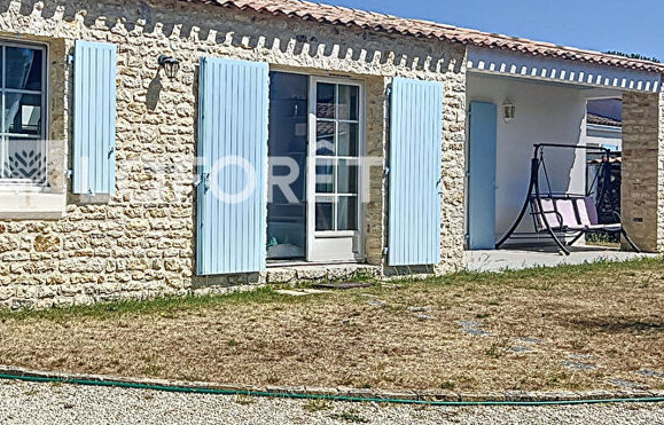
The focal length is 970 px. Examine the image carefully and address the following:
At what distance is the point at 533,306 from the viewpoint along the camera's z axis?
8.76 m

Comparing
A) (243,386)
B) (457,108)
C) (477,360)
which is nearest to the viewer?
(243,386)

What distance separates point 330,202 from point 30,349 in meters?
4.63

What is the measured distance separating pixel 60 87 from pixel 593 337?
4.39m

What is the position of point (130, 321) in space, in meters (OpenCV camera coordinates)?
(-1.50, 0.82, 7.11)

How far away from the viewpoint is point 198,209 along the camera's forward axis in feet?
27.5

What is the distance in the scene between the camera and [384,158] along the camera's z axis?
991cm

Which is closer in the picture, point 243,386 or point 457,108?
point 243,386

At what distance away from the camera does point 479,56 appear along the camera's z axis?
437 inches

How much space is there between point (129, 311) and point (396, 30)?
4.13 meters

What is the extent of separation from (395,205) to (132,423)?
5981 mm

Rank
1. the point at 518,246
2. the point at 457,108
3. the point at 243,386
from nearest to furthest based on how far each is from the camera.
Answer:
the point at 243,386, the point at 457,108, the point at 518,246

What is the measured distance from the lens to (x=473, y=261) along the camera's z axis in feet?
39.3

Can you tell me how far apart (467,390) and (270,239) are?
15.8 feet

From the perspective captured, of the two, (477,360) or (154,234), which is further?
(154,234)

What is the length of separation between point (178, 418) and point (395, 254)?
230 inches

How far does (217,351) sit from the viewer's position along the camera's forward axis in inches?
238

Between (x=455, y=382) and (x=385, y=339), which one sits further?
(x=385, y=339)

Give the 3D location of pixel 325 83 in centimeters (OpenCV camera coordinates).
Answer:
(-8, -130, 977)

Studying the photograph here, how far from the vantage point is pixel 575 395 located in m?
5.18

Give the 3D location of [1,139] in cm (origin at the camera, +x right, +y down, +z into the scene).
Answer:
(-258, -57, 730)

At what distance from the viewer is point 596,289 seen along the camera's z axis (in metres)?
10.2

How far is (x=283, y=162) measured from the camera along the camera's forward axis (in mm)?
9720
